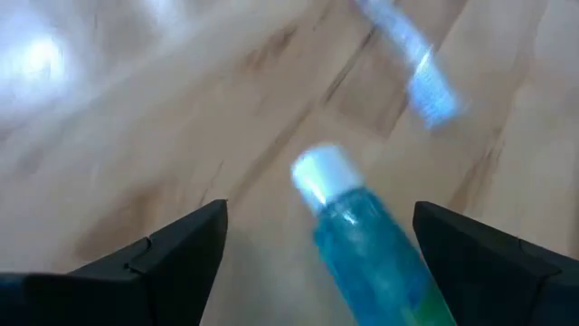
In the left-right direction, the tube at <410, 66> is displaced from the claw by 6.7cm to the right.
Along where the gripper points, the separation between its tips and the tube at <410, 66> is 10.4cm.
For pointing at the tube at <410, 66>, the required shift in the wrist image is up.
